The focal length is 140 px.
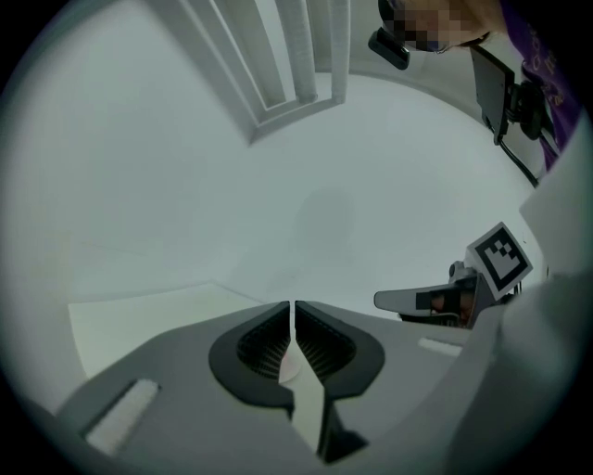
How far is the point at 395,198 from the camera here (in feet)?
1.87

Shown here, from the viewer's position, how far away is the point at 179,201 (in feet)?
1.37

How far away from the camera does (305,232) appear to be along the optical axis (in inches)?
24.22

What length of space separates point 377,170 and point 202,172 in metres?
0.81

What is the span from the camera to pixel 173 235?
1.364 feet

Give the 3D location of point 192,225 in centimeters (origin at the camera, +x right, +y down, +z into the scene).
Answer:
(-42.5, -4.0, 49.6)

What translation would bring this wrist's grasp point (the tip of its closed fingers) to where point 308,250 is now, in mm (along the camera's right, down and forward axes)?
(45, 13, 490)

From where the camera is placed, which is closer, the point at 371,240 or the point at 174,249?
the point at 174,249

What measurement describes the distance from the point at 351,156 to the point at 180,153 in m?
0.76

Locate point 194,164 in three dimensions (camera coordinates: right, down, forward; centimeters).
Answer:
(-39.7, -27.7, 44.0)

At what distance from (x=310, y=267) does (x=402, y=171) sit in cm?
68.0

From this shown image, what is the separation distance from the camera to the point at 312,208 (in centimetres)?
62.9

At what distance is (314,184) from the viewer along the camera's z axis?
64.9 centimetres

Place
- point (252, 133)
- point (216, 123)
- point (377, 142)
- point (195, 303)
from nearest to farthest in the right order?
point (195, 303) < point (216, 123) < point (377, 142) < point (252, 133)

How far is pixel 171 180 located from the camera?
1.208 feet

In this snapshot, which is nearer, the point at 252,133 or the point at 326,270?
the point at 326,270

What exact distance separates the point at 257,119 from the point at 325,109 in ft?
1.51

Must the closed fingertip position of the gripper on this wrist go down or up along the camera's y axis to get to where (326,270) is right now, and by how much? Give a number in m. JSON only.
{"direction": "down", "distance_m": 0.093}

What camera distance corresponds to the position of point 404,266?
1.681 feet

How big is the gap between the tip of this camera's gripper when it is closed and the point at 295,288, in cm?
50.1

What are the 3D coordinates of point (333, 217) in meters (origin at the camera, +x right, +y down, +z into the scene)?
(0.165, -0.081, 0.606)

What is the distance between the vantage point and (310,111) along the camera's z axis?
0.76 m

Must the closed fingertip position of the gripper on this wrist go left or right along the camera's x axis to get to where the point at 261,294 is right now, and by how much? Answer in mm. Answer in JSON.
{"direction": "left", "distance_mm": 162}

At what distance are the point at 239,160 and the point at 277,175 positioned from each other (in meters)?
0.25

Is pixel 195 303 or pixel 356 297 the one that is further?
pixel 356 297

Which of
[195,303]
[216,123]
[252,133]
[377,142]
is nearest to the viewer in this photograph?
[195,303]

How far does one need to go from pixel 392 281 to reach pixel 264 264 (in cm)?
56.9
